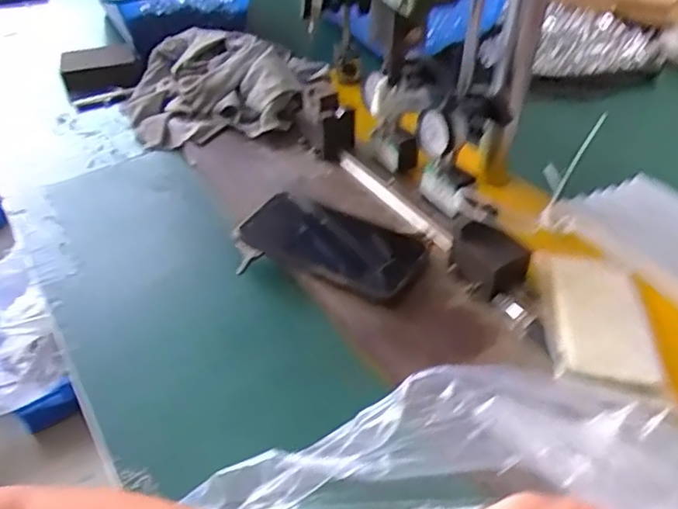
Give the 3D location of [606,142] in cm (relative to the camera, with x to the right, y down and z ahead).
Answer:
(31.3, -13.1, 71.4)

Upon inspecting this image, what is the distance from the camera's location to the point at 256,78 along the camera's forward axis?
2.221 ft

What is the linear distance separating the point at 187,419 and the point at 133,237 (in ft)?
0.635

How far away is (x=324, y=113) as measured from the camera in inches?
24.21

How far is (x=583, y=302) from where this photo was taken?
451mm

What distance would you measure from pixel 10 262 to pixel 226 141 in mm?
968

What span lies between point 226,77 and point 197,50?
0.223 feet

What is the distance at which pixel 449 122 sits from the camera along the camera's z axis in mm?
451

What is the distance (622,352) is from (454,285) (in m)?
0.135

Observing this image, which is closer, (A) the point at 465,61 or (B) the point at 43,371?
(A) the point at 465,61

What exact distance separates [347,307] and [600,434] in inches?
7.94

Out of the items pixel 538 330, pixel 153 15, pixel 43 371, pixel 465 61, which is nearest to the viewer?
pixel 538 330

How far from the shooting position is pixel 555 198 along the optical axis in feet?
1.831

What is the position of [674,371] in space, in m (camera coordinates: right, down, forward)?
(0.229, 0.080, 0.415)

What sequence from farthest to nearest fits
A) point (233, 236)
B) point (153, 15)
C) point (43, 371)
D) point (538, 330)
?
point (43, 371) > point (153, 15) > point (233, 236) > point (538, 330)

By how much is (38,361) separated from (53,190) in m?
0.731

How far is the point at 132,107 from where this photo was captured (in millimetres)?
746

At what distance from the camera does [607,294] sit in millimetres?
464

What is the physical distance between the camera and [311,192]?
1.935ft

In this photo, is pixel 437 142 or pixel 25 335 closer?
pixel 437 142

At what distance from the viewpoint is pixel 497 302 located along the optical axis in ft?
1.554

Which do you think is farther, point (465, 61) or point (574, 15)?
point (574, 15)

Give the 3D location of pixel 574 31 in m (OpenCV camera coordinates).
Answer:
(0.324, -0.307, 0.837)
